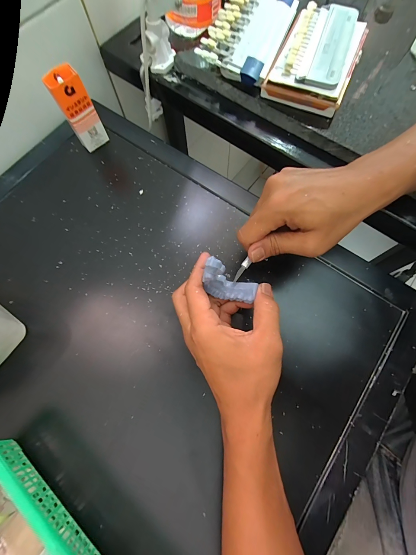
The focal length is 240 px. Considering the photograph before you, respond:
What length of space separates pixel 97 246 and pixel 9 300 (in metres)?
0.126

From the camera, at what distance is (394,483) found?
0.348m

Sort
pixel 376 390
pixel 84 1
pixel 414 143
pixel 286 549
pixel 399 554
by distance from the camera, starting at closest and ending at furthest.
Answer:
pixel 286 549
pixel 414 143
pixel 376 390
pixel 399 554
pixel 84 1

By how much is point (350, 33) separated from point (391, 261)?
374 mm

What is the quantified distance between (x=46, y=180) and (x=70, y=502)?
0.405 m

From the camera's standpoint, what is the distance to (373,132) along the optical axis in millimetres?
293

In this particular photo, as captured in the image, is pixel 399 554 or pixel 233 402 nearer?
pixel 233 402

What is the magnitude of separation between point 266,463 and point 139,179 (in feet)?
1.223

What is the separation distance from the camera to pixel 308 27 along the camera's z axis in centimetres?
31.2

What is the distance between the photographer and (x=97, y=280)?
31.7cm

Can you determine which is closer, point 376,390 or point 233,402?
point 233,402

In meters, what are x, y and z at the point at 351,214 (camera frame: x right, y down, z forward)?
(0.131, -0.058, 0.223)

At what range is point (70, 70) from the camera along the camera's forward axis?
297mm

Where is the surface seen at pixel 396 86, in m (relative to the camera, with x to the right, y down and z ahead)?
(0.246, -0.249, 0.318)

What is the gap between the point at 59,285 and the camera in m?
0.316

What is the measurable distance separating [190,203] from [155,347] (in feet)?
0.658

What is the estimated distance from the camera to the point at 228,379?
21.8 cm

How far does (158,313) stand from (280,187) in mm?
197

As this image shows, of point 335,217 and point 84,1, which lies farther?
point 84,1

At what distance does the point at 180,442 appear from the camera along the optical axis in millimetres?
289

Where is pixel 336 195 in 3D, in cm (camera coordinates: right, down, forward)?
(11.6, -7.4, 22.1)

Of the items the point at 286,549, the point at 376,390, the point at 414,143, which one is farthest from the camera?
the point at 376,390

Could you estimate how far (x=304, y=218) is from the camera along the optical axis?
0.736 feet
